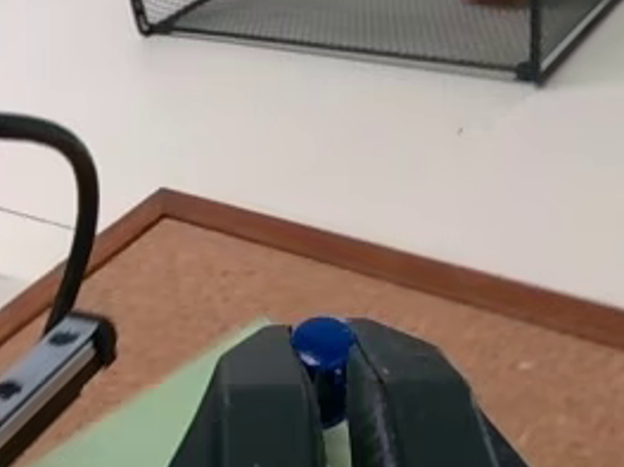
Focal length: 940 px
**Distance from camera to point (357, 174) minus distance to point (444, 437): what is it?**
~14.8 inches

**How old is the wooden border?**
Can't tell from the photo.

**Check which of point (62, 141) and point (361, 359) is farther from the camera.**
point (62, 141)

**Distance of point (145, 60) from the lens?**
~24.1 inches

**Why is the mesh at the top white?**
The mesh at the top isn't white; it looks dark grey or black.

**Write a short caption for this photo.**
A dark gripper holds a small blue object above a brown surface with a wooden border.

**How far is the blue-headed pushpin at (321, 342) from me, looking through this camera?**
~3.9 inches

